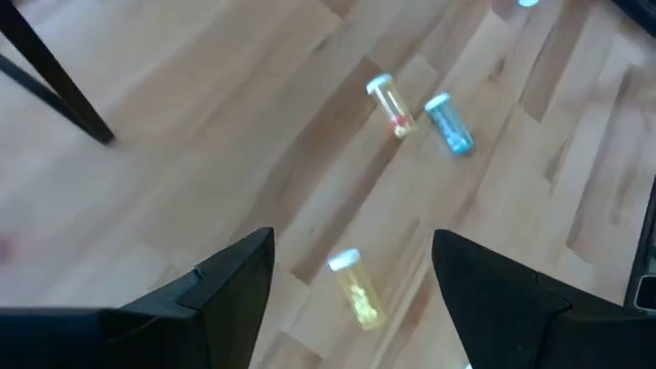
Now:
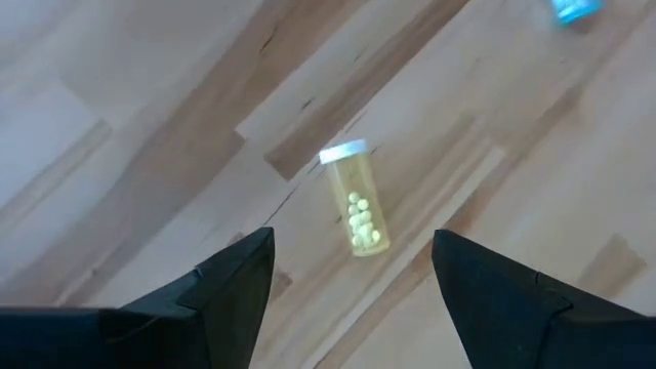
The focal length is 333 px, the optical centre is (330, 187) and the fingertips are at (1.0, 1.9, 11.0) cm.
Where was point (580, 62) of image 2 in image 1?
[471, 174]
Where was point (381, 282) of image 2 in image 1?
[382, 346]
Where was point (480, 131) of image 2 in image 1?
[424, 228]
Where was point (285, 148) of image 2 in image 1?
[303, 262]
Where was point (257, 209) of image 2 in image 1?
[289, 309]
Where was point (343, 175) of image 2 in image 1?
[347, 274]
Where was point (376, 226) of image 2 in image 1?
[373, 306]
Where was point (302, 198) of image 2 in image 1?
[320, 295]
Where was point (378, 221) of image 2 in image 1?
[374, 302]
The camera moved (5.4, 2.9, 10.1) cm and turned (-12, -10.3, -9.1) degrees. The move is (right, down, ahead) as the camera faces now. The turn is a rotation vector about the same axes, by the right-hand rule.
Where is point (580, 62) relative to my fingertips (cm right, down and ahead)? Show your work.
Same point in image 1: (471, 174)
Lens distortion: small
Without the rotation = (471, 174) rotated by (12, 10.3, 9.1) degrees = (559, 129)
Shift in y = 129 − 62 = 67 px
Pixels from centre = 129 − 187 = -58 px
Depth = (focal length × move down − pixels from centre × move ahead) ÷ shift = (333 × 2.9 − (-58) × 10.1) ÷ 67 = (965.7 − (-585.8)) ÷ 67 = 1551.5 ÷ 67 = 23.2 cm
Right of the camera ≈ 17.7 cm
Down from the camera ≈ -8.8 cm
Offset = (right, down, depth) − fingertips = (17.7, -8.8, 23.2) − (1.0, 1.9, 11.0) = (16.7, -10.7, 12.2) cm
Between the fingers? no
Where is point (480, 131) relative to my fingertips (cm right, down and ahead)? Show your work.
Same point in image 1: (424, 228)
Lens distortion: small
Without the rotation = (424, 228) rotated by (12, 10.3, 9.1) degrees = (489, 179)
Shift in y = 179 − 131 = 48 px
Pixels from centre = 179 − 187 = -8 px
Depth = (focal length × move down − pixels from centre × move ahead) ÷ shift = (333 × 2.9 − (-8) × 10.1) ÷ 48 = (965.7 − (-80.8)) ÷ 48 = 1046.5 ÷ 48 = 21.8 cm
Right of the camera = (x − centre x) × depth ÷ focal length = (480 − 330) × 21.8 ÷ 333 = 9.8 cm
Down from the camera = (y − centre y) × depth ÷ focal length = (131 − 187) × 21.8 ÷ 333 = -3.7 cm
Offset = (right, down, depth) − fingertips = (9.8, -3.7, 21.8) − (1.0, 1.9, 11.0) = (8.8, -5.6, 10.8) cm
Between the fingers? no
